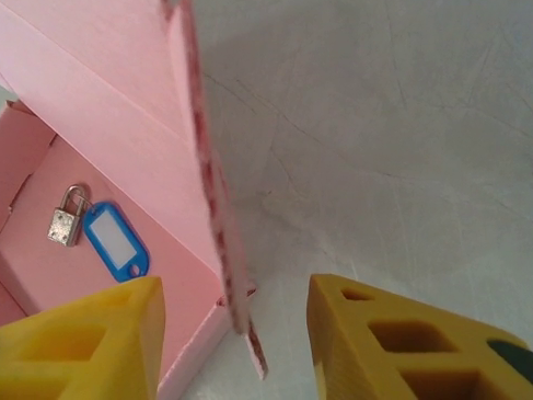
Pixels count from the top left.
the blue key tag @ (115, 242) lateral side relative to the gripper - Left
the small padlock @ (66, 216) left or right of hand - Left
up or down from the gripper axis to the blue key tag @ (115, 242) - Down
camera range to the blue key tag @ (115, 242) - 0.23 m
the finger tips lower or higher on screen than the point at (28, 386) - Higher
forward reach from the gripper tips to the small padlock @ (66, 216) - 0.13 m
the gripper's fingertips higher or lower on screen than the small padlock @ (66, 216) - Lower
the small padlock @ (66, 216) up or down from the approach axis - Down
